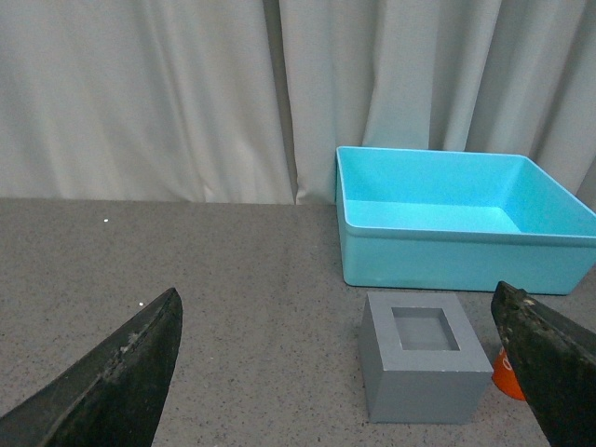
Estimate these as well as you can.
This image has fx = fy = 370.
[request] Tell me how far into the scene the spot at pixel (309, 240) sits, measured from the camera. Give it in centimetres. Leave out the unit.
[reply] 57.2
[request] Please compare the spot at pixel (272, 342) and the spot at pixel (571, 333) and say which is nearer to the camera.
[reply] spot at pixel (571, 333)
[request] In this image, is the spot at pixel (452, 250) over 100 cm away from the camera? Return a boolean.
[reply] False
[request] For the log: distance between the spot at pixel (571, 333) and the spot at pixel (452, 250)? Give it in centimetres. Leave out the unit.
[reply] 38.5
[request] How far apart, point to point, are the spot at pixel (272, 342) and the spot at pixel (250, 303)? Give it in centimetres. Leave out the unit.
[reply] 6.6
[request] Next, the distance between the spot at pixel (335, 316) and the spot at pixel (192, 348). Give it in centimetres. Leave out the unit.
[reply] 16.7
